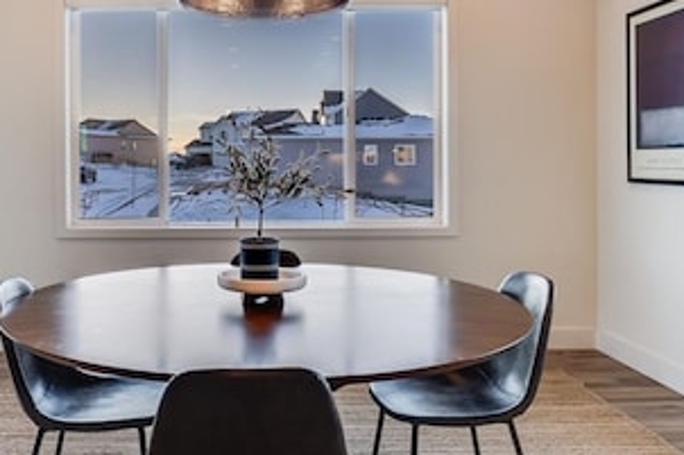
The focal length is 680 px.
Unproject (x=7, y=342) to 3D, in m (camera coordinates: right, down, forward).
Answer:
(-0.89, 0.30, 1.74)

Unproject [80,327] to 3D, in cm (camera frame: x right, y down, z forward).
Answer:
(-66, 25, 168)

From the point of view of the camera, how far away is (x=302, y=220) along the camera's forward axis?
4.25 m

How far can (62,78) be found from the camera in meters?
3.96

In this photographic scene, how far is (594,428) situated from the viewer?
3132mm

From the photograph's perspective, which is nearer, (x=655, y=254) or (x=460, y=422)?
(x=460, y=422)

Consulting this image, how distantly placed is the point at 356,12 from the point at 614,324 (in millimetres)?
2425

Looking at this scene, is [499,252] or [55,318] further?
[499,252]

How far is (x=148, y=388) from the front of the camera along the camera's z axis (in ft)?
7.11

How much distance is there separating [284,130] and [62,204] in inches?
57.1

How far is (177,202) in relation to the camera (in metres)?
4.22

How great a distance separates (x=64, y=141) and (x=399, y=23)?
2213mm

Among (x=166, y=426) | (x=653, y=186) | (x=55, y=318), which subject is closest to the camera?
(x=166, y=426)

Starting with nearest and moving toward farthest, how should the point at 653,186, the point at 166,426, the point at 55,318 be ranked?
1. the point at 166,426
2. the point at 55,318
3. the point at 653,186

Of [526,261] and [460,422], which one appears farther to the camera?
[526,261]

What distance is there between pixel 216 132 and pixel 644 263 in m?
2.57

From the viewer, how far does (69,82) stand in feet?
13.2

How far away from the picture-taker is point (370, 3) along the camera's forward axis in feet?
13.6

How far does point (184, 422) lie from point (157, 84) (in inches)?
127

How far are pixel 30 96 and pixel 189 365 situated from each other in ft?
10.4

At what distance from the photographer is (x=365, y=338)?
5.48ft

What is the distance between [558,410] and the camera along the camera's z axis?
3344 mm

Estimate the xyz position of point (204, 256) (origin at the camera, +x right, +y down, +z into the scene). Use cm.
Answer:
(-86, 18, 417)
